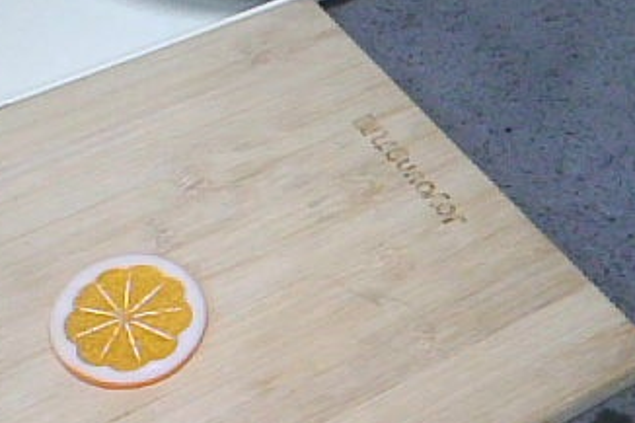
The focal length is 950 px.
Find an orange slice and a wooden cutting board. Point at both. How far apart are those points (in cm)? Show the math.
Orange slice: pixel (131, 314), depth ≈ 35.1 cm
Wooden cutting board: pixel (400, 330), depth ≈ 34.8 cm
Gap across the image ≈ 9.9 cm
Depth gap = 35.1 − 34.8 = 0.3 cm
Total distance = √(gap across the image² + depth gap²) = √(9.9² + 0.3²) = 9.9 cm
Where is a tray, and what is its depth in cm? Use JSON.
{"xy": [14, 16], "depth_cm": 47.6}
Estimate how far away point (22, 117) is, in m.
0.417
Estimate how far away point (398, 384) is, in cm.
33.5
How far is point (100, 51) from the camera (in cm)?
45.7
